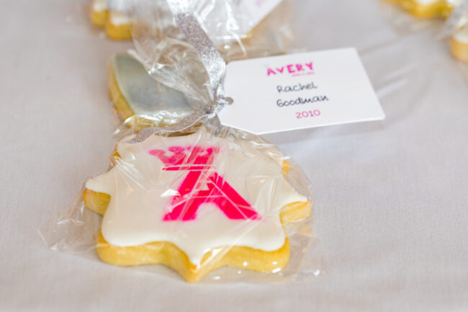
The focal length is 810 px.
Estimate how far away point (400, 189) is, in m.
0.334
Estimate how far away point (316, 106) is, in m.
0.345
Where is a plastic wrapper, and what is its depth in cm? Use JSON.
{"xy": [195, 210], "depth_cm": 29.9}
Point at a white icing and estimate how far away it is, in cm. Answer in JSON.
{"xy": [209, 223], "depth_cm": 29.5}
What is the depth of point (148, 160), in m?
0.319
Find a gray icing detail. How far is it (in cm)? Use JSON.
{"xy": [145, 89], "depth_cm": 35.7}
